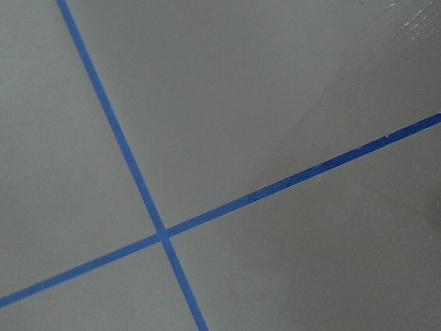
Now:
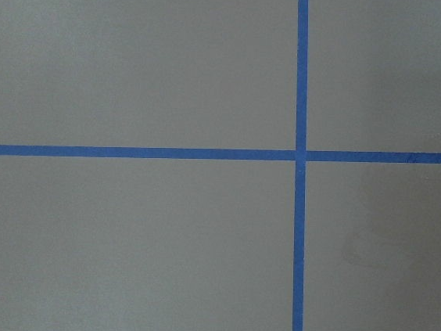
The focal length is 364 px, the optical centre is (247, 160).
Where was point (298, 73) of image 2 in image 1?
[132, 170]
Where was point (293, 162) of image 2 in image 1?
[159, 243]
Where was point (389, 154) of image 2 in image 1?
[232, 203]
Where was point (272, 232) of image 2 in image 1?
[168, 305]
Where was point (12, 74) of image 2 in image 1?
out of view
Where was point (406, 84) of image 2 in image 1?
[221, 142]
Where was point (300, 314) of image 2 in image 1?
out of view
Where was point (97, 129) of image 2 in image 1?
out of view
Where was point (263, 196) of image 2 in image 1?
[148, 280]
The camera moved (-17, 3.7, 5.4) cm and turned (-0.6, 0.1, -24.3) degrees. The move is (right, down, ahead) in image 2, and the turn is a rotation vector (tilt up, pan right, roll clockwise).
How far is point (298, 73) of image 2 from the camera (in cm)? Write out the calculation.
Same point in image 1: (132, 170)
Lens distortion: small
Corrected for the turn = (132, 170) rotated by (0.6, -0.1, 24.3) degrees = (138, 118)
Parallax in x = 138 - 298 = -160 px
Pixels from centre = 138 - 247 = -109 px
Depth = (focal length * move right - pixels from centre * move ahead) / parallax = (364 * (-17) - (-109) * 5.4) / (-160) = (-6188 - (-588.6)) / (-160) = -5599.4 / (-160) = 35.0 cm
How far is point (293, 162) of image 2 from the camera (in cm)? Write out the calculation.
Same point in image 1: (159, 243)
Lens distortion: small
Corrected for the turn = (159, 243) rotated by (0.6, -0.1, 24.3) degrees = (133, 196)
Parallax in x = 133 - 293 = -160 px
Pixels from centre = 133 - 247 = -114 px
Depth = (focal length * move right - pixels from centre * move ahead) / parallax = (364 * (-17) - (-114) * 5.4) / (-160) = (-6188 - (-615.6)) / (-160) = -5572.4 / (-160) = 34.8 cm
